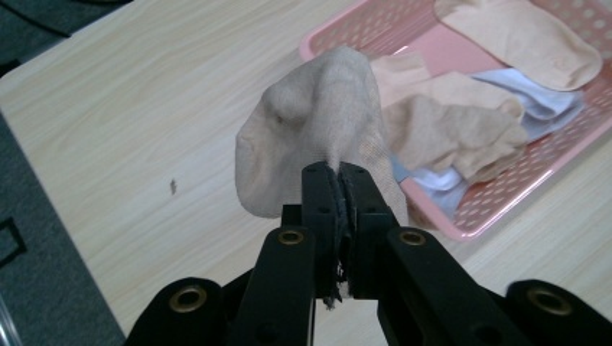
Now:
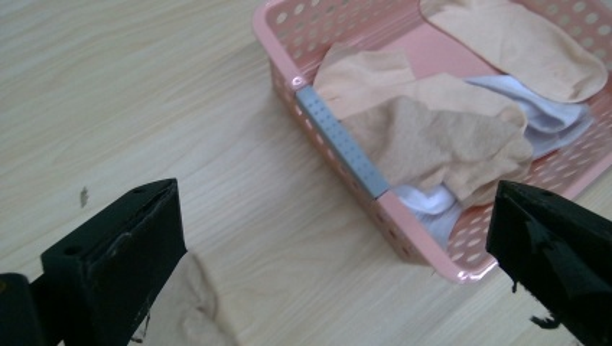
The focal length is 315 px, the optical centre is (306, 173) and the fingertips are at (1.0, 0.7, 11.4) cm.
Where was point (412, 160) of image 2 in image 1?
[427, 149]
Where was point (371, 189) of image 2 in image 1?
[394, 176]
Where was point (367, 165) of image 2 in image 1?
[390, 155]
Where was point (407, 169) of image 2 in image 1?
[423, 156]
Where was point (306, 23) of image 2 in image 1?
[338, 39]
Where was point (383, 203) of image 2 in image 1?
[403, 185]
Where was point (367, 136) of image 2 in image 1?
[389, 129]
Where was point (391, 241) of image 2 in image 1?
[412, 214]
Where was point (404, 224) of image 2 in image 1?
[419, 200]
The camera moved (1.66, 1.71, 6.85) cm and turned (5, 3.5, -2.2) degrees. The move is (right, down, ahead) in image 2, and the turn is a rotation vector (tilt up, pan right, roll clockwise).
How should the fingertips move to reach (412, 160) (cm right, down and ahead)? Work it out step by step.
In image 1: (427, 149)
Lens distortion: small
With the camera's turn undone = (427, 149) rotated by (-5, -3.5, 2.2) degrees = (405, 181)
Disparity in y = 181 - 160 = 21 px
Pixels from centre = 181 - 173 = 8 px
Depth = (focal length × move down - pixels from centre × move ahead) / disparity = (315 × 1.71 - 8 × 6.85) / 21 = (538.65 - 54.8) / 21 = 483.85 / 21 = 23.0 cm
Right of the camera = (x - centre x) × depth / focal length = (412 - 306) × 23.0 / 315 = 7.7 cm
Down from the camera = (y - centre y) × depth / focal length = (160 - 173) × 23.0 / 315 = -0.9 cm
Offset = (right, down, depth) - fingertips = (7.7, -0.9, 23.0) - (1.0, 0.7, 11.4) = (6.7, -1.6, 11.6) cm
Between the fingers? no
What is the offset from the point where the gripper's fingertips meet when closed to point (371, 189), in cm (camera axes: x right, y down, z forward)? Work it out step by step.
In image 1: (394, 176)
Lens distortion: small
With the camera's turn undone = (394, 176) rotated by (-5, -3.5, 2.2) degrees = (373, 206)
Disparity in y = 206 - 189 = 17 px
Pixels from centre = 206 - 173 = 33 px
Depth = (focal length × move down - pixels from centre × move ahead) / disparity = (315 × 1.71 - 33 × 6.85) / 17 = (538.65 - 226.05) / 17 = 312.6 / 17 = 18.4 cm
Right of the camera = (x - centre x) × depth / focal length = (371 - 306) × 18.4 / 315 = 3.8 cm
Down from the camera = (y - centre y) × depth / focal length = (189 - 173) × 18.4 / 315 = 0.9 cm
Offset = (right, down, depth) - fingertips = (3.8, 0.9, 18.4) - (1.0, 0.7, 11.4) = (2.8, 0.2, 7.0) cm
Between the fingers? no
